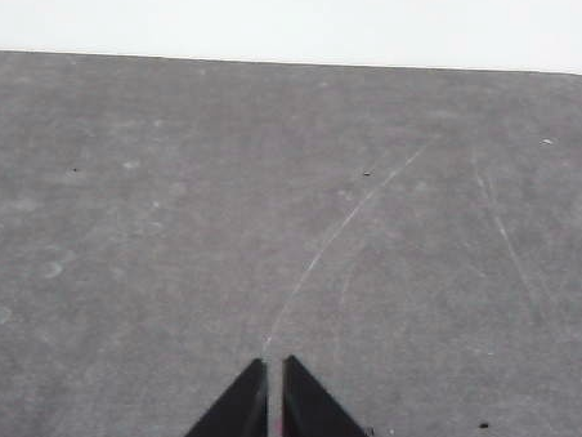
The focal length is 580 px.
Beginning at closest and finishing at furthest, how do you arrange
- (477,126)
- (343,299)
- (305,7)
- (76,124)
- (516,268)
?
1. (343,299)
2. (516,268)
3. (76,124)
4. (477,126)
5. (305,7)

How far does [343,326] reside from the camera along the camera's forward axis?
1.014ft

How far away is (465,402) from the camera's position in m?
0.273

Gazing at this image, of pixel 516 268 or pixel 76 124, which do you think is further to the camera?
pixel 76 124

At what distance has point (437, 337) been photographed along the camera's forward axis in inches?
12.18

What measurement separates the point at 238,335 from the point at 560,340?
0.172m

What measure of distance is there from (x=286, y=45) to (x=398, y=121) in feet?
0.599

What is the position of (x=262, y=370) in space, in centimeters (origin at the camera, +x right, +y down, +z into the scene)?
(-0.6, 3.0, 11.2)

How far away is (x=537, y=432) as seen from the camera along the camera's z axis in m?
0.263

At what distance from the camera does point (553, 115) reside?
60.7cm

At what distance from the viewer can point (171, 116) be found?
0.526 metres

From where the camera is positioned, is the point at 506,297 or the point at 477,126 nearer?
the point at 506,297

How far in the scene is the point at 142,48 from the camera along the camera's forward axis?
2.144 feet

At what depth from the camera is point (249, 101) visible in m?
0.575

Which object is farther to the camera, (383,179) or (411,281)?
(383,179)

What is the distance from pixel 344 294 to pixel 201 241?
9.7 centimetres

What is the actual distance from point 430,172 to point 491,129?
0.415 feet

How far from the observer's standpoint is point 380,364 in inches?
11.38

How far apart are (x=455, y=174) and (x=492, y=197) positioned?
1.59 inches

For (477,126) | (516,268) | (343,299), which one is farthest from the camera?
(477,126)

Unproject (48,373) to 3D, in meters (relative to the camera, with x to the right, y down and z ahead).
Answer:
(-0.112, 0.072, 0.264)

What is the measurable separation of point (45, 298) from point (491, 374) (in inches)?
9.19

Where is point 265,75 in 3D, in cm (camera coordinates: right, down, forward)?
(-2.8, -15.7, 64.3)
